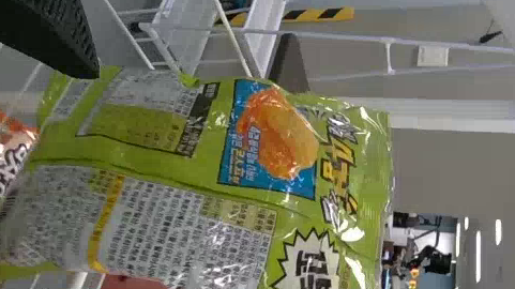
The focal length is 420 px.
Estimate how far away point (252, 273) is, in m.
0.19
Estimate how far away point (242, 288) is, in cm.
18.5
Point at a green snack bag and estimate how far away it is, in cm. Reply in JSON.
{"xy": [166, 196], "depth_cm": 19.5}
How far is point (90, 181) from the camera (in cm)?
19.9
